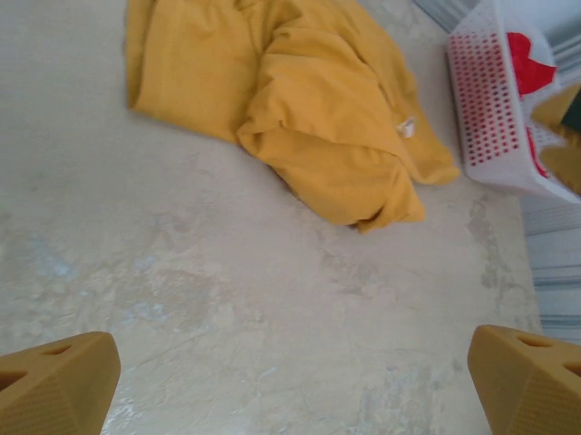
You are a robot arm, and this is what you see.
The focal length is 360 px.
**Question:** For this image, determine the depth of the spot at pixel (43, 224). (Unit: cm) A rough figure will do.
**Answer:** Approximately 21 cm.

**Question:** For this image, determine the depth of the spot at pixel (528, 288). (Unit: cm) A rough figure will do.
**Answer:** Approximately 65 cm.

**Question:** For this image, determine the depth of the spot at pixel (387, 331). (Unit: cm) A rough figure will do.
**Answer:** Approximately 38 cm.

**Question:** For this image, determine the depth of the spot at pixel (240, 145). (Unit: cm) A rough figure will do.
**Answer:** Approximately 31 cm.

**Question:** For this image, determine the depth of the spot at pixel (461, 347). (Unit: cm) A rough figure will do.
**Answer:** Approximately 47 cm.

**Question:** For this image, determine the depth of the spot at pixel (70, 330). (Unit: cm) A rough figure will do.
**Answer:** Approximately 21 cm.

